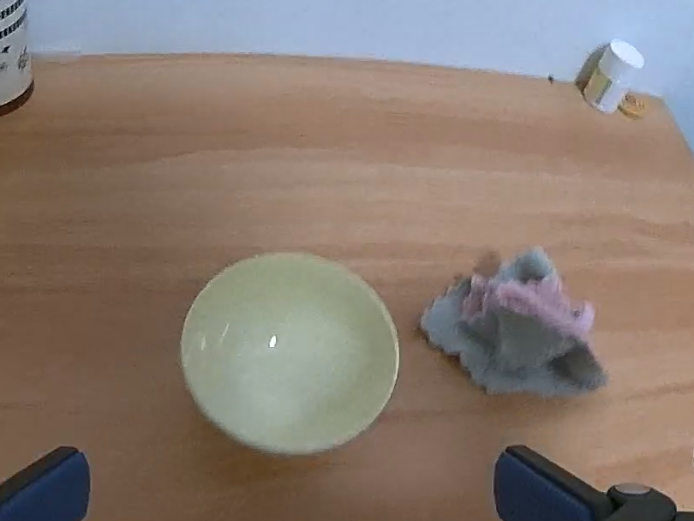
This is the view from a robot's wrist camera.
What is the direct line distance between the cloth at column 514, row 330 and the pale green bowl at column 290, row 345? Close to 14.3cm.
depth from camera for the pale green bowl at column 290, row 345 About 37.0cm from the camera.
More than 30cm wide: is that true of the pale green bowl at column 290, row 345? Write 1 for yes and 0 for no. 0
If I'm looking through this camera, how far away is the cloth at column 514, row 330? I'd say 39.1cm.
